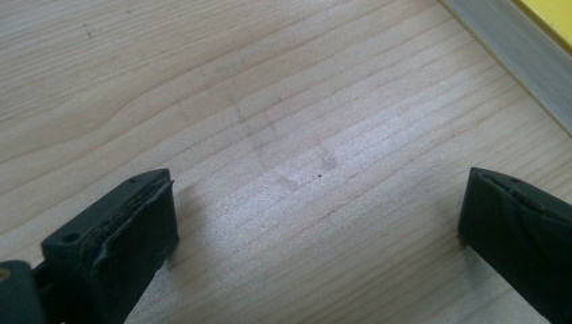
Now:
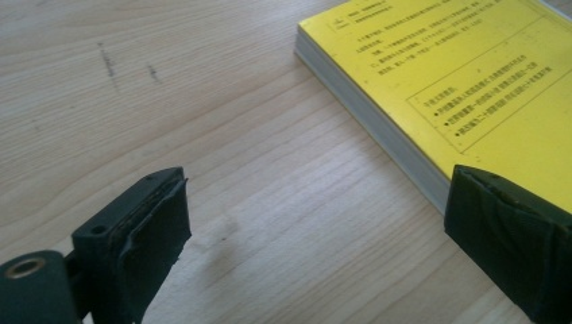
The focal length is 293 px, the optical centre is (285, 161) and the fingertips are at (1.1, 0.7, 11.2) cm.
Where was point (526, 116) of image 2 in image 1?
out of view
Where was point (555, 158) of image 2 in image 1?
out of view
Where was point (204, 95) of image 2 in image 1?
[286, 4]
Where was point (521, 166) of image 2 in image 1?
out of view
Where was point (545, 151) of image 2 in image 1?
out of view
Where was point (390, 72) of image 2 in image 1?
out of view
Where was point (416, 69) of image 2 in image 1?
out of view
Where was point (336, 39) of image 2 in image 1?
out of view
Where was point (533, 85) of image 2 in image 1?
out of view
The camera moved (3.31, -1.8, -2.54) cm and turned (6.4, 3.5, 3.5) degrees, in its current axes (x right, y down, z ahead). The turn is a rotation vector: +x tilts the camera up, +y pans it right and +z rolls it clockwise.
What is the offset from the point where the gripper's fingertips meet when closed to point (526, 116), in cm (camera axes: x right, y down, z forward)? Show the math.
Match in image 1: out of view, so can't triangulate
Depth ≈ 13.7 cm
Right of the camera = (x - centre x) · depth / focal length = (526 - 285) · 13.7 / 293 = 11.3 cm
Down from the camera = (y - centre y) · depth / focal length = (116 - 161) · 13.7 / 293 = -2.1 cm
From the fingertips = (right, down, depth) - fingertips = (11.3, -2.1, 13.7) - (1.1, 0.7, 11.2) = (10.2, -2.8, 2.5) cm
Between the fingers? no
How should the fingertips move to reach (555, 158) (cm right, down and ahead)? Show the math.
Match in image 1: out of view, so can't triangulate
Depth ≈ 12.8 cm
Right of the camera = (x - centre x) · depth / focal length = (555 - 285) · 12.8 / 293 = 11.8 cm
Down from the camera = (y - centre y) · depth / focal length = (158 - 161) · 12.8 / 293 = -0.1 cm
From the fingertips = (right, down, depth) - fingertips = (11.8, -0.1, 12.8) - (1.1, 0.7, 11.2) = (10.7, -0.8, 1.6) cm
Between the fingers? no
